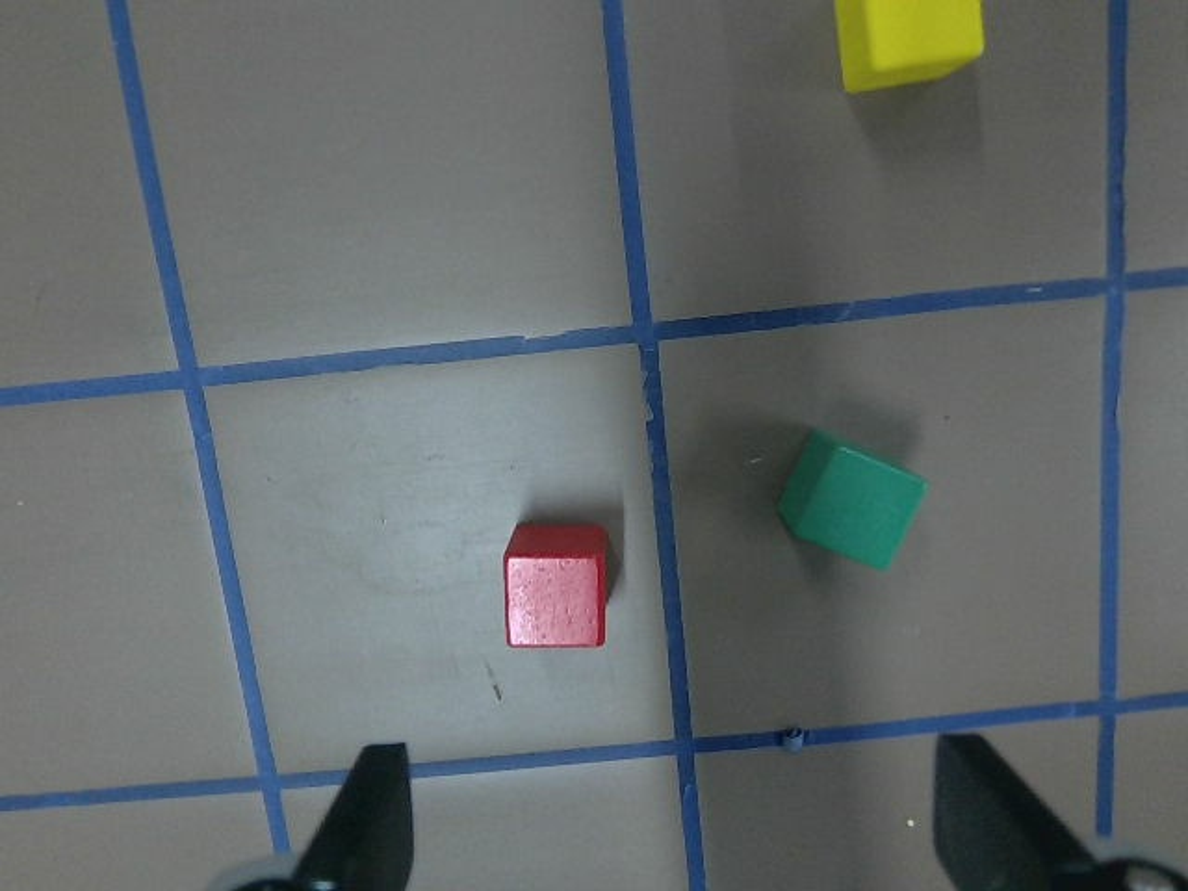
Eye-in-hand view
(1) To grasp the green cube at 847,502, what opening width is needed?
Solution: 0.063 m
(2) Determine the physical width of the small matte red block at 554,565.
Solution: 0.049 m
